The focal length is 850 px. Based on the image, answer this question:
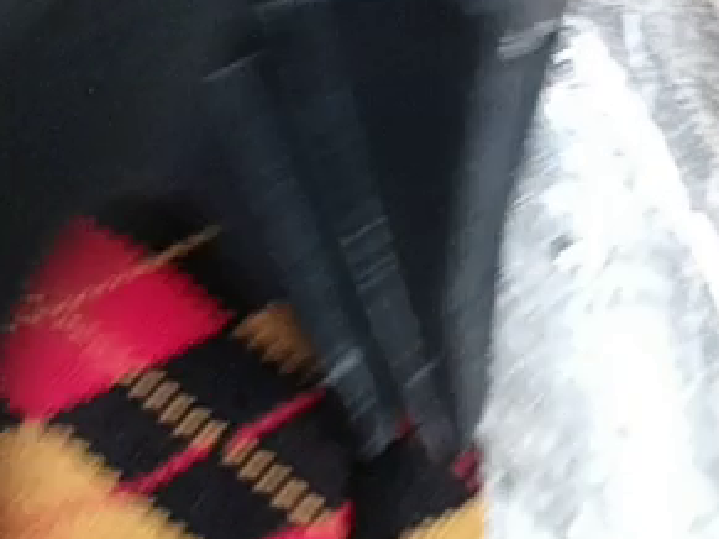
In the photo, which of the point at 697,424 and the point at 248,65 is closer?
the point at 248,65

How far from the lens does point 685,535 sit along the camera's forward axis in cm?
13.8

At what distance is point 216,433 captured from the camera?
0.133 meters

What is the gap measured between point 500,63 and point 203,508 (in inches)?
3.39

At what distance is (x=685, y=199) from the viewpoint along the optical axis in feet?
0.505

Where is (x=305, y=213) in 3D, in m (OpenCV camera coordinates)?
(-0.006, -0.006, 0.098)

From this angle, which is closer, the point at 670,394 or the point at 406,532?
the point at 406,532

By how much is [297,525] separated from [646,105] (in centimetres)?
10.3

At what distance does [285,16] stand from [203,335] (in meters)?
0.068

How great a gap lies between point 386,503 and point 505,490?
0.99 inches

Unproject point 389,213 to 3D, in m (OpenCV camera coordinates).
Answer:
(0.003, -0.006, 0.095)

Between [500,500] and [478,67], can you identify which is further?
[500,500]

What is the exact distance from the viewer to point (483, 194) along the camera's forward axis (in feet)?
0.300

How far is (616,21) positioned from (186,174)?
0.105m

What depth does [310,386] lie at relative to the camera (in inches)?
5.32

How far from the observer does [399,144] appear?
0.088 meters

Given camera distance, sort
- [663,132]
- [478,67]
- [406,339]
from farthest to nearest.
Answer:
[663,132]
[406,339]
[478,67]

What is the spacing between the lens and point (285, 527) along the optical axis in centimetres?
13.0

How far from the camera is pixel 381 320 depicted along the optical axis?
107 mm

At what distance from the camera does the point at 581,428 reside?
5.59 inches

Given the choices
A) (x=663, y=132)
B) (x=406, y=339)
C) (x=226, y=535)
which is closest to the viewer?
(x=406, y=339)

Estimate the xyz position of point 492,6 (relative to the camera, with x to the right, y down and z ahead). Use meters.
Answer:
(0.012, -0.024, 0.074)

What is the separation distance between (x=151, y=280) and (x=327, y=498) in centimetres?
4.6
